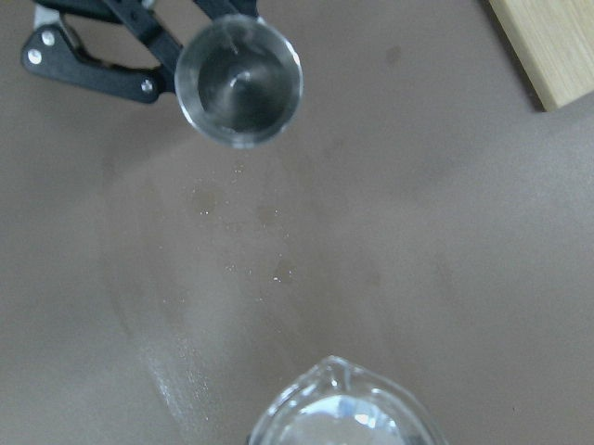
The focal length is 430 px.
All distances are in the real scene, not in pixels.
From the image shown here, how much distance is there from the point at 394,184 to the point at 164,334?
0.236 metres

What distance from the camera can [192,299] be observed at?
372 millimetres

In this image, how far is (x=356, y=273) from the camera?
1.193 ft

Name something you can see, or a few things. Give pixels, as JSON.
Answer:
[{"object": "jigger", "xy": [238, 82]}, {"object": "beaker lip", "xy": [343, 407]}]

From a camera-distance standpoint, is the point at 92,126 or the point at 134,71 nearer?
the point at 134,71

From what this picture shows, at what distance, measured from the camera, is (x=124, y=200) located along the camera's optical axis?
0.372 meters

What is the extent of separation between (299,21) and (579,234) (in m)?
0.292

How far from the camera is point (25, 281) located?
1.241 ft

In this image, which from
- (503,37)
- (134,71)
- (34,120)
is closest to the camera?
(134,71)

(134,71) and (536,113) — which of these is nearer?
(134,71)

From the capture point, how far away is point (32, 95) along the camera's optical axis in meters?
0.373

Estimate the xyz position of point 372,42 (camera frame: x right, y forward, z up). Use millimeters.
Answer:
(62, 357, 149)

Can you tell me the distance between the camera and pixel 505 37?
0.351 meters

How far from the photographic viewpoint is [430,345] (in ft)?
1.189

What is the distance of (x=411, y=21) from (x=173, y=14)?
20.1 centimetres

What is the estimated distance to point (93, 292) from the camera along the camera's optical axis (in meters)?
0.376

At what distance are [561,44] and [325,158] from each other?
0.668 ft

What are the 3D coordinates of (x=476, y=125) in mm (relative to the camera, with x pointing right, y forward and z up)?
(148, 355, 79)
